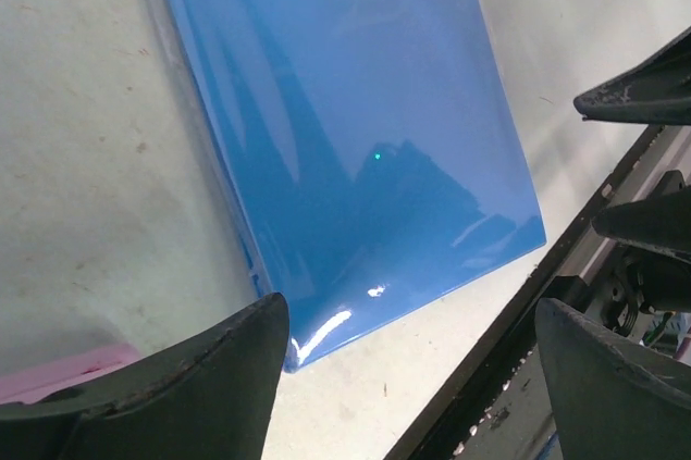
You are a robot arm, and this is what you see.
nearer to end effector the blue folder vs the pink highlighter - The blue folder
